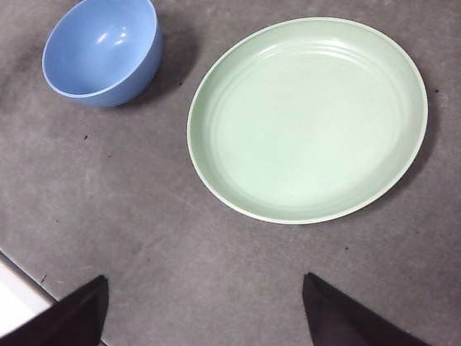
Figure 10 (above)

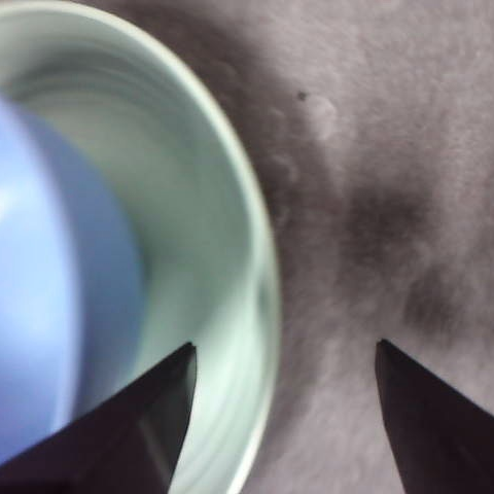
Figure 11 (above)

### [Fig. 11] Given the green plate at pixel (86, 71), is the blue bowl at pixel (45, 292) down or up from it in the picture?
Down.

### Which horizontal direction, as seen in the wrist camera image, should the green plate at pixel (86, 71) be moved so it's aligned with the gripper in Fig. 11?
Right.

